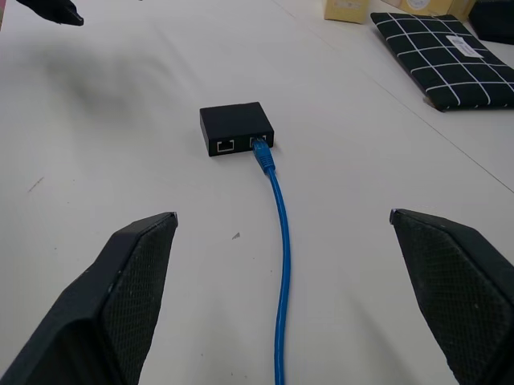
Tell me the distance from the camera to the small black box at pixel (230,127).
10.6 in

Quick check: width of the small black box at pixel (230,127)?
2.3 in

